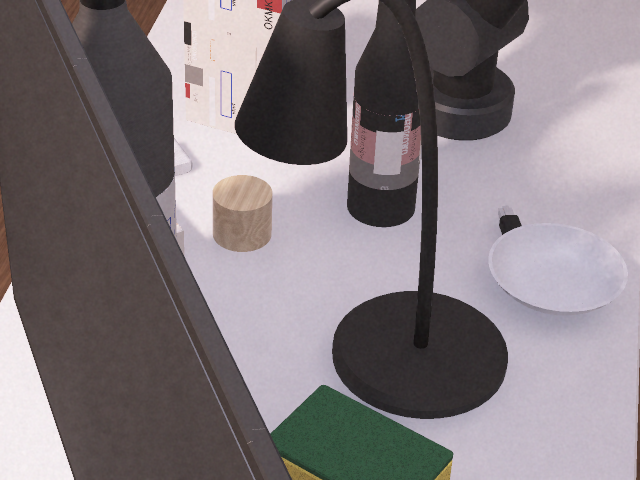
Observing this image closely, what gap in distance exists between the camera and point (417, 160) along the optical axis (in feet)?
4.088

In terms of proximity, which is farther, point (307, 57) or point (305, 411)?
point (305, 411)

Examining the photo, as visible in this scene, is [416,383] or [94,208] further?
[416,383]

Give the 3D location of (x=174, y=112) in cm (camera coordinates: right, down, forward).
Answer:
(-13.8, -12.1, 139.7)

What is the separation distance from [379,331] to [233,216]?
16.6 cm

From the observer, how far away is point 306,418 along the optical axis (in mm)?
1046

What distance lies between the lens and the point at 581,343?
1164 millimetres

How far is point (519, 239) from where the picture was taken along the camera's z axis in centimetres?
123.5

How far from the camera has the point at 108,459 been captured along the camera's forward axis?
746mm

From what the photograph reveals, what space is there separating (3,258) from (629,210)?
1.624m

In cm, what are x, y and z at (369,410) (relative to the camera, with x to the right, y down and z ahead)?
(3.5, 12.2, 105.5)

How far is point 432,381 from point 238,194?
24.5 centimetres

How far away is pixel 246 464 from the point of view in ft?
1.507

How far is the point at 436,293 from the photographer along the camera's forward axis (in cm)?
117.7

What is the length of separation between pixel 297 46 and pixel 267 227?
1.085 ft

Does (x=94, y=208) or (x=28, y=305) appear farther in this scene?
(x=28, y=305)

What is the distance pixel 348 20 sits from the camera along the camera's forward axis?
1.544m
